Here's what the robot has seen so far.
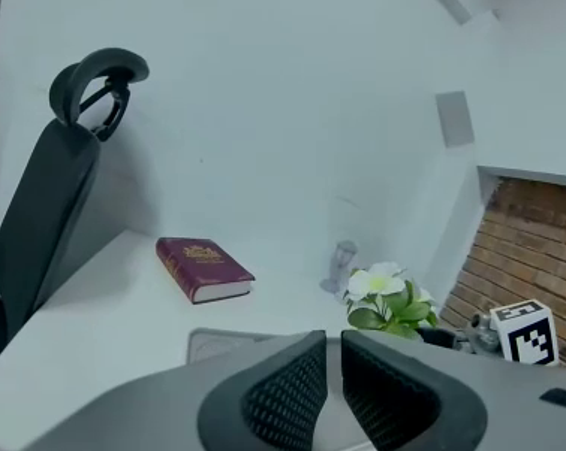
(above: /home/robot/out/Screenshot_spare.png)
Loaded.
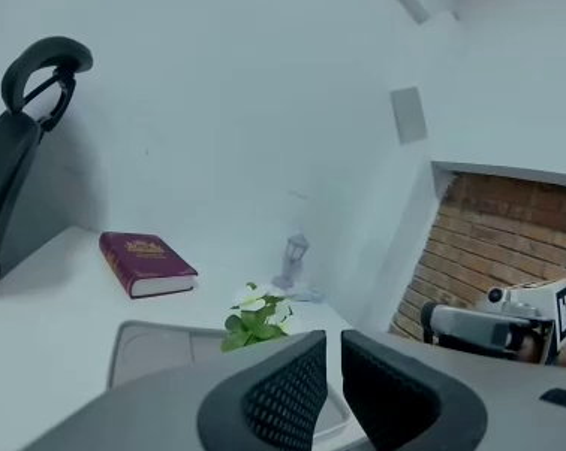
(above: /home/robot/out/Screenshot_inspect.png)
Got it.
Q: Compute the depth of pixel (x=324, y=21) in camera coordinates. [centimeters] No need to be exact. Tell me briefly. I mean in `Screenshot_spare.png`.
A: Somewhere near 56 centimeters.
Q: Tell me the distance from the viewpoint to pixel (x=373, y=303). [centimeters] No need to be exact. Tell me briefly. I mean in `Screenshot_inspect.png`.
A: Roughly 82 centimeters from the viewpoint.
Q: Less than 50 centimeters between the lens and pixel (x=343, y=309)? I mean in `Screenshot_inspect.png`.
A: No
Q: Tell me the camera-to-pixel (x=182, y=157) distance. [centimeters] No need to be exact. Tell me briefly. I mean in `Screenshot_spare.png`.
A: That's 61 centimeters.
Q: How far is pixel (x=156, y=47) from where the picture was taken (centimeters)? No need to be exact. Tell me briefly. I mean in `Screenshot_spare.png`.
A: Estimated at 50 centimeters.
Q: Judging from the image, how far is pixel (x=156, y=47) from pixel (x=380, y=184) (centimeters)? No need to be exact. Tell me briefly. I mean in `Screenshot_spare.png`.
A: Straight line: 83 centimeters.
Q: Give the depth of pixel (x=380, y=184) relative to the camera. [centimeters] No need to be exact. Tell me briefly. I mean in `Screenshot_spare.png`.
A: I'd estimate 75 centimeters.
